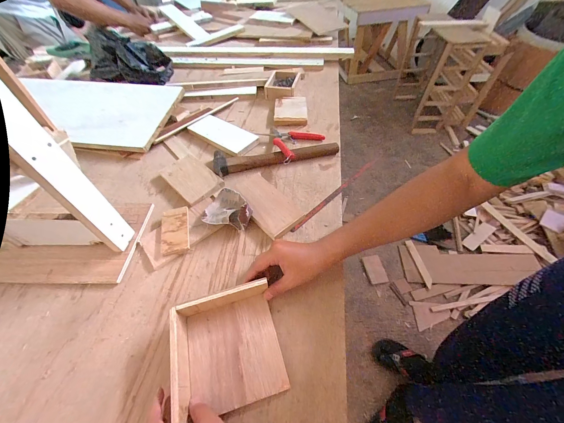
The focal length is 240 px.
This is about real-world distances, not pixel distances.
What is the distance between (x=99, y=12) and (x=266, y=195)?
1.417 meters

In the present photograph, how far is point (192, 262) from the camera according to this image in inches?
16.96

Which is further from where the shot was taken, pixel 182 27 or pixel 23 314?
pixel 182 27

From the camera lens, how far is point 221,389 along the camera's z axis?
1.004ft

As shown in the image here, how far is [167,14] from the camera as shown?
1310 mm

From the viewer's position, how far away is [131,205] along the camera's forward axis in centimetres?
51.4

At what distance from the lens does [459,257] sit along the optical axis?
3.886 feet

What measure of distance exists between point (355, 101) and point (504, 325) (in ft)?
6.983

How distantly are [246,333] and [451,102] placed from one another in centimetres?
204.4

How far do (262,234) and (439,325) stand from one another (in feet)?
3.251

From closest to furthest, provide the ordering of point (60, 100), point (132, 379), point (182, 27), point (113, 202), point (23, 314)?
1. point (132, 379)
2. point (23, 314)
3. point (113, 202)
4. point (60, 100)
5. point (182, 27)

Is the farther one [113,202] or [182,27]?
[182,27]

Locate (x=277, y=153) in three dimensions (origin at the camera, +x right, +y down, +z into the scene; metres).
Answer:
(-0.010, -0.140, 0.572)

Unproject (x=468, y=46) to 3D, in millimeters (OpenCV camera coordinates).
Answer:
(1167, -1038, 1484)

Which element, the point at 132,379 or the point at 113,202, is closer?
the point at 132,379

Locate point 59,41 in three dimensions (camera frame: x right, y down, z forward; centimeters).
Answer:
(-122.8, -94.0, 130.9)

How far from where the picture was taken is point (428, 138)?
1790 mm

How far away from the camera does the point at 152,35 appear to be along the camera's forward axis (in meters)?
1.231

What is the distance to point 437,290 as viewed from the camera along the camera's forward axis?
1.102m

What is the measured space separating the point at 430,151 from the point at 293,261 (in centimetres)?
181.4

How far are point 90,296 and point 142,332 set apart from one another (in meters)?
0.119

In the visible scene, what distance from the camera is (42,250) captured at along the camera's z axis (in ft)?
1.455

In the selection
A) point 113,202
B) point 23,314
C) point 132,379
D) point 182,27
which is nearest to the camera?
point 132,379
